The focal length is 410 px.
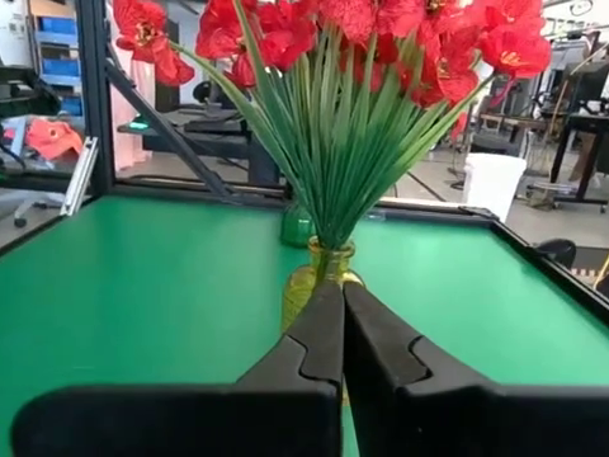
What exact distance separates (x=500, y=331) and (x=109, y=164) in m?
0.68

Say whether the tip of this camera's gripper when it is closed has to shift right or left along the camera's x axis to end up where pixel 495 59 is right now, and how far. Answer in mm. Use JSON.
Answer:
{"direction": "right", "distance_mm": 68}

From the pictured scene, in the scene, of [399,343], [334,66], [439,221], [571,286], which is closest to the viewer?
[399,343]

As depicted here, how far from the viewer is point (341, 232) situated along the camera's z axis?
28.0cm

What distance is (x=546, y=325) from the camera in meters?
0.47

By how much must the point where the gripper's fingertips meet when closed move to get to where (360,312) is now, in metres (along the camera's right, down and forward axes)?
(0.002, -0.002, -0.023)

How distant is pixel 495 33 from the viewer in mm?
169

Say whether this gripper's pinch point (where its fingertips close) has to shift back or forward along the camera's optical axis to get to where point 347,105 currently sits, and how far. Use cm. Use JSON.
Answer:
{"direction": "forward", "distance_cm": 11.4}

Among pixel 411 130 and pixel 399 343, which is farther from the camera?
pixel 411 130

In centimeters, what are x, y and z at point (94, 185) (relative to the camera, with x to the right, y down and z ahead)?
(-38.2, -7.7, 74.6)

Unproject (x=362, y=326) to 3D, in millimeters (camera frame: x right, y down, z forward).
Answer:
(11, 19, 79)

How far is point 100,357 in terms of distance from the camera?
0.35 m

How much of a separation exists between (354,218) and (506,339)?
0.27 m

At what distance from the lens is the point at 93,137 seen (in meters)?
0.71

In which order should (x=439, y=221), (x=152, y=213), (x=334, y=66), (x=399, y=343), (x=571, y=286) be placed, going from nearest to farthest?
(x=399, y=343) → (x=334, y=66) → (x=571, y=286) → (x=152, y=213) → (x=439, y=221)

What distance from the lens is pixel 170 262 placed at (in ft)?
1.76

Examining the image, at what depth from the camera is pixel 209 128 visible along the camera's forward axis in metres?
1.14

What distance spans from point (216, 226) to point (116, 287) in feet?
0.76

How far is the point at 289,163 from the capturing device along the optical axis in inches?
10.14

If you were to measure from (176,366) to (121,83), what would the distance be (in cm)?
53.2

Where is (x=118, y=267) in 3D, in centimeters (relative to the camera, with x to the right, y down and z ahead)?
(-23.1, 4.8, 50.9)

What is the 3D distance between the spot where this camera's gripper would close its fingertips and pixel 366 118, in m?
0.14

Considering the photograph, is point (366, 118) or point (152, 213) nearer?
point (366, 118)

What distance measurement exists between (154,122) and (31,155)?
0.30 meters

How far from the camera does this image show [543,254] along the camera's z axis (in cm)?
63.8

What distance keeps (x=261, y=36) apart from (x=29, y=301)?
1.242 ft

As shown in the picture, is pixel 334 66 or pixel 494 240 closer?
pixel 334 66
